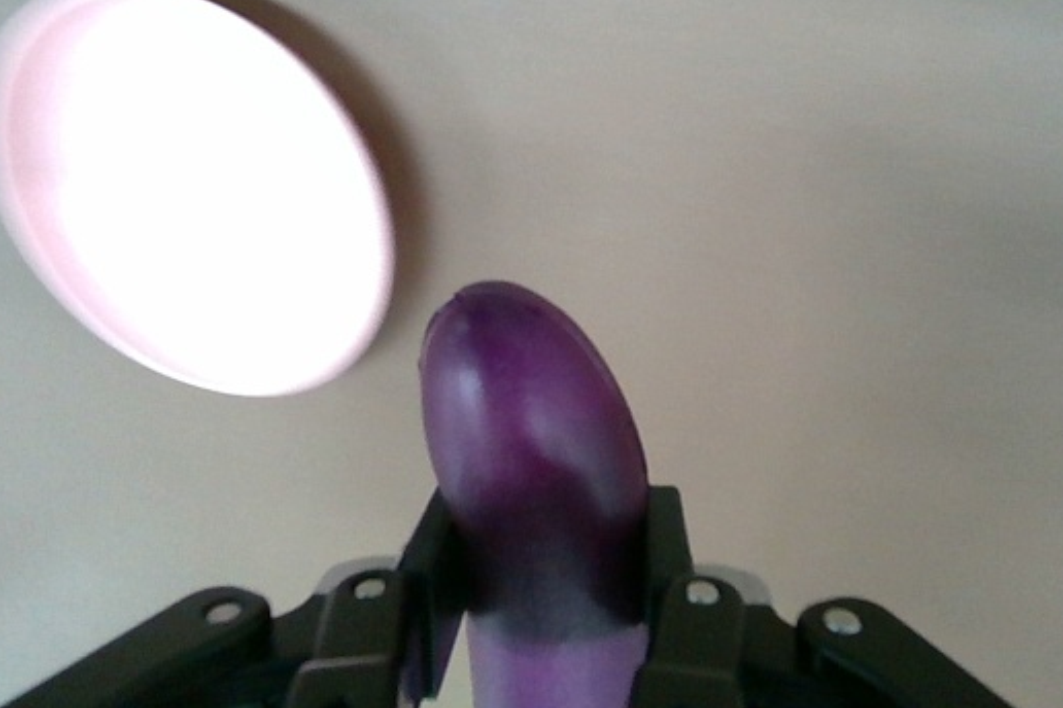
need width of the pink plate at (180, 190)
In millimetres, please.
About 205 mm.
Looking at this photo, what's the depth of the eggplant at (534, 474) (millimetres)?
About 123 mm from the camera.
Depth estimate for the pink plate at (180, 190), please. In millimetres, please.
Roughly 375 mm from the viewpoint.
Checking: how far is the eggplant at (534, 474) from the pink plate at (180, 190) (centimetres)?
Roughly 32.2 cm in a straight line.
